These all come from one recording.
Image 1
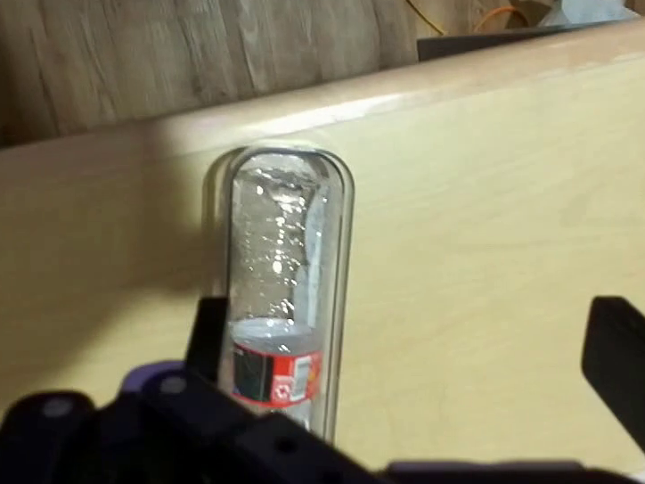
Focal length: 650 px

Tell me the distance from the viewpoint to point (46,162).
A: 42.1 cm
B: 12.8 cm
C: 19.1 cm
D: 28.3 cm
A
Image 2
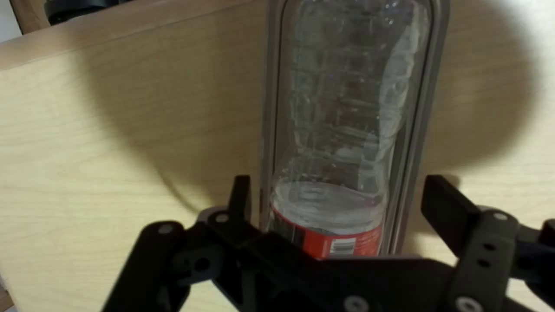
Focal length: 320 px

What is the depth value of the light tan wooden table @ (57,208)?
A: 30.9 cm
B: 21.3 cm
A
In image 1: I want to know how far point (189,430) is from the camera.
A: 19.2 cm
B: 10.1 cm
B
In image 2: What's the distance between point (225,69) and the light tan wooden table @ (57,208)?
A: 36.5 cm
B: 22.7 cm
B
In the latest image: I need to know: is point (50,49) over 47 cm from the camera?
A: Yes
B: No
B
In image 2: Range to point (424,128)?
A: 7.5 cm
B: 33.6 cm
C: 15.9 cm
C
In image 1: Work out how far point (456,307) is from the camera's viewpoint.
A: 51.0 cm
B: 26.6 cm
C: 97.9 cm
A
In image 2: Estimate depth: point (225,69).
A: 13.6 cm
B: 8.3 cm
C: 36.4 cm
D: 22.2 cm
D
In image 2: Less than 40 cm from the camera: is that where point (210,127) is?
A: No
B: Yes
B
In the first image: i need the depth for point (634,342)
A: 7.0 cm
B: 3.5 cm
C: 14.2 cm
C
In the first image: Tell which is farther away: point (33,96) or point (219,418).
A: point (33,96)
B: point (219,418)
A
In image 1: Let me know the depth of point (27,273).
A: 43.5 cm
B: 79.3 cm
A
